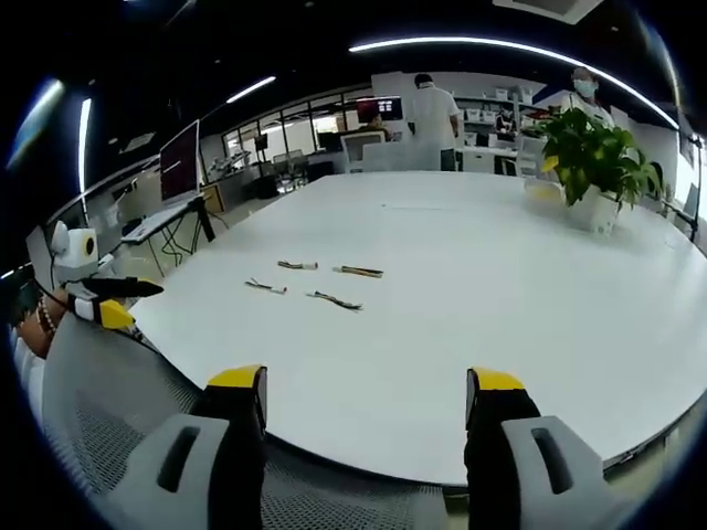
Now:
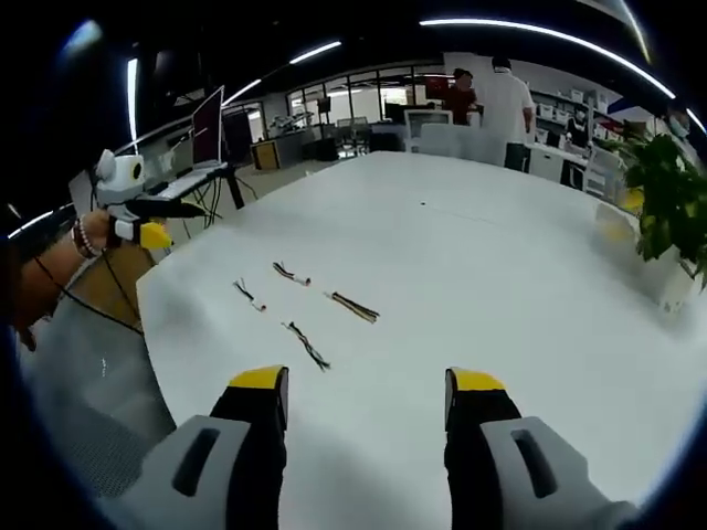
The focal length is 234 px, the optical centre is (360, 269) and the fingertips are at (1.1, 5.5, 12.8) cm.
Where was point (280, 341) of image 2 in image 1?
[307, 309]
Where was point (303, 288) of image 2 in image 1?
[312, 271]
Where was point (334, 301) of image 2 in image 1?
[344, 272]
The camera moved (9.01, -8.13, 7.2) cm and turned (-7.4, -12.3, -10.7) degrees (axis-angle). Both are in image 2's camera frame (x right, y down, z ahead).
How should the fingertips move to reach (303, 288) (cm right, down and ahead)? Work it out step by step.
In image 1: (312, 271)
Lens distortion: small
Corrected for the turn = (312, 271) rotated by (7.4, 12.3, 10.7) degrees = (366, 237)
Parallax in x = 366 - 303 = 63 px
Pixels from centre = 366 - 360 = 6 px
Depth = (focal length × move right - pixels from centre × move ahead) / parallax = (234 × 9.01 - 6 × 7.2) / 63 = (2108.34 - 43.2) / 63 = 2065.14 / 63 = 32.8 cm
Right of the camera ≈ -8.3 cm
Down from the camera ≈ 2.7 cm
From the fingertips = (right, down, depth) - fingertips = (-8.3, 2.7, 32.8) - (1.1, 5.5, 12.8) = (-9.4, -2.8, 20.0) cm
Between the fingers? no
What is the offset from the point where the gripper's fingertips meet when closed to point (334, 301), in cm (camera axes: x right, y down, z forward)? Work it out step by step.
In image 1: (344, 272)
Lens distortion: small
Corrected for the turn = (344, 272) rotated by (7.4, 12.3, 10.7) degrees = (397, 243)
Parallax in x = 397 - 334 = 63 px
Pixels from centre = 397 - 360 = 37 px
Depth = (focal length × move right - pixels from centre × move ahead) / parallax = (234 × 9.01 - 37 × 7.2) / 63 = (2108.34 - 266.4) / 63 = 1841.94 / 63 = 29.2 cm
Right of the camera = (x - centre x) × depth / focal length = (334 - 360) × 29.2 / 234 = -3.2 cm
Down from the camera = (y - centre y) × depth / focal length = (301 - 269) × 29.2 / 234 = 4.0 cm
From the fingertips = (right, down, depth) - fingertips = (-3.2, 4.0, 29.2) - (1.1, 5.5, 12.8) = (-4.3, -1.5, 16.4) cm
Between the fingers? no
